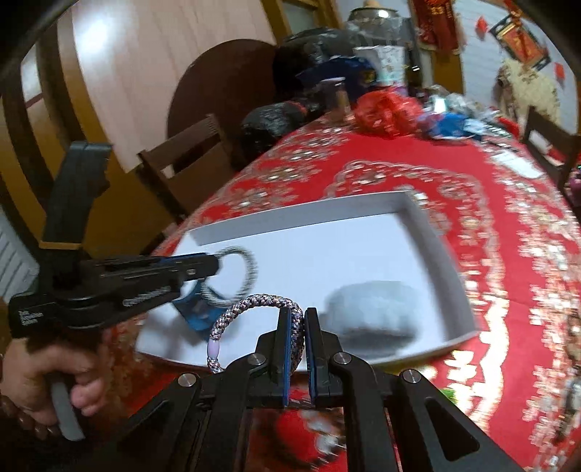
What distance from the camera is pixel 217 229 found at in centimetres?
33.2

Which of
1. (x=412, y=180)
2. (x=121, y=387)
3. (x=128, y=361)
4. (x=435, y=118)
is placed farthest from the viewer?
(x=435, y=118)

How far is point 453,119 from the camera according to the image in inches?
16.00

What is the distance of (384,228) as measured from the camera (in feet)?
0.898

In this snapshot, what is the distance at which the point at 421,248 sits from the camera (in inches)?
9.28

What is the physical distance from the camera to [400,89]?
61.8 centimetres

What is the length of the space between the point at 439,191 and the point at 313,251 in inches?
9.61

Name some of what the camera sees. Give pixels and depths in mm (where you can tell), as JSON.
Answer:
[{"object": "pink-and-grey braided bracelet", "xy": [254, 303]}, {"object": "pale lilac bead", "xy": [213, 349], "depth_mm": 126}]

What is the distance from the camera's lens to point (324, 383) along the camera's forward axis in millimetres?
67

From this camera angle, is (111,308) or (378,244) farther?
(378,244)

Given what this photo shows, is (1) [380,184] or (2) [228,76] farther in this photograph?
(2) [228,76]

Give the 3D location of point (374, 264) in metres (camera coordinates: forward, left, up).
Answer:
(0.240, -0.092, -0.008)

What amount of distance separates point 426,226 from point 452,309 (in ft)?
0.338

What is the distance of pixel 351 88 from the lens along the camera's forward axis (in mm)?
629

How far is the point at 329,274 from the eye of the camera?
24.6cm

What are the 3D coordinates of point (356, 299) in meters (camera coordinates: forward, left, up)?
(0.159, -0.048, -0.031)

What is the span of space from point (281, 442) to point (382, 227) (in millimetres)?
268

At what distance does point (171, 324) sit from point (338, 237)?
24.6cm
